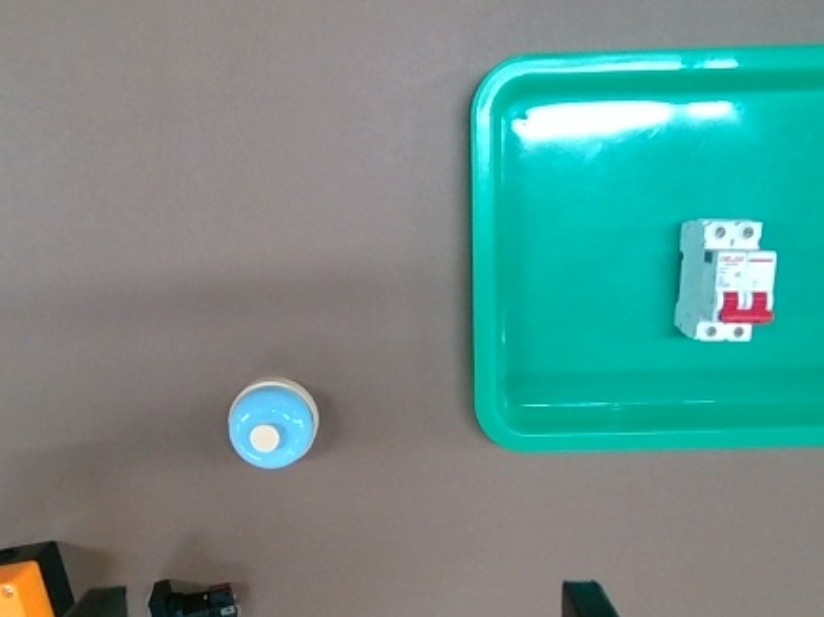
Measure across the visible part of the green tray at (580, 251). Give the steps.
Real size ≈ 26.6 cm
Edges: (730, 48), (739, 447)
Size in pixels = √((739 - 730)² + (447 - 48)²) = 399 px
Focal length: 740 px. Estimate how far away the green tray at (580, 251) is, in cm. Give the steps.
Depth = focal length · real size / size in pixels = 740 · 26.6 / 399 = 49.3 cm
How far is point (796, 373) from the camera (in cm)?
52.5
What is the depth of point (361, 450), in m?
0.546
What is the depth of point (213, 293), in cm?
52.5
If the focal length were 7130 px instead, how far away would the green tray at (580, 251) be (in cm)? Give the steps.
Depth = focal length · real size / size in pixels = 7130 · 26.6 / 399 = 475.3 cm
